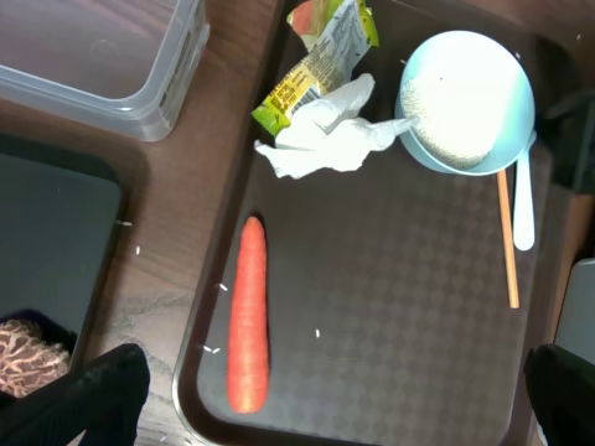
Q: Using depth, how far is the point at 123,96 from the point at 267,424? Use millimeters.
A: 274 millimeters
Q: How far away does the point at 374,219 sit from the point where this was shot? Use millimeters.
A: 337 millimeters
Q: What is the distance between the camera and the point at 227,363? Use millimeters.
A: 297 millimeters
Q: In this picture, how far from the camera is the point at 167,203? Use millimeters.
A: 322 millimeters
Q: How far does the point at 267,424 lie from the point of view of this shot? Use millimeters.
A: 312 millimeters
